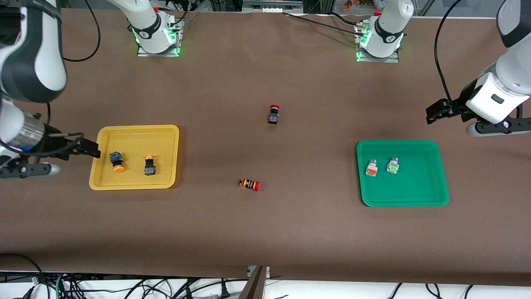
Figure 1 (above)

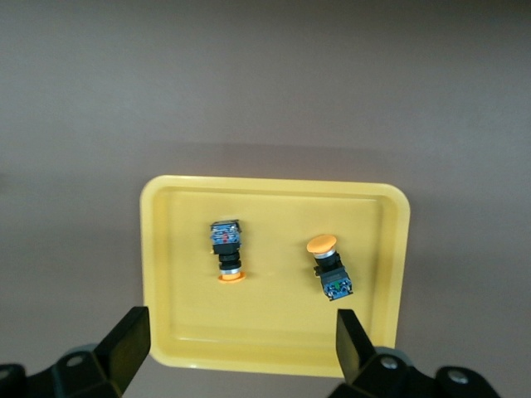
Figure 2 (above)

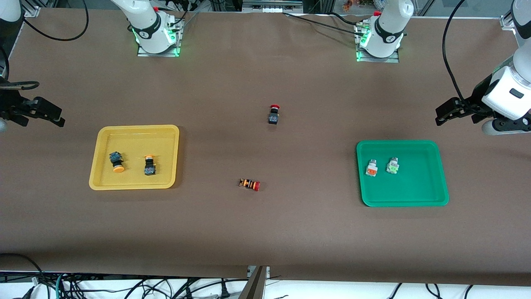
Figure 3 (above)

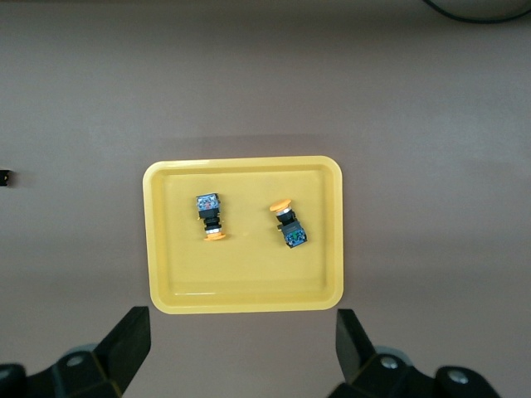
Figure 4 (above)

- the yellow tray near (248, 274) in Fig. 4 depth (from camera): 58cm
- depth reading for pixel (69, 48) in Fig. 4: 55cm
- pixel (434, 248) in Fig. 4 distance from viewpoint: 57cm
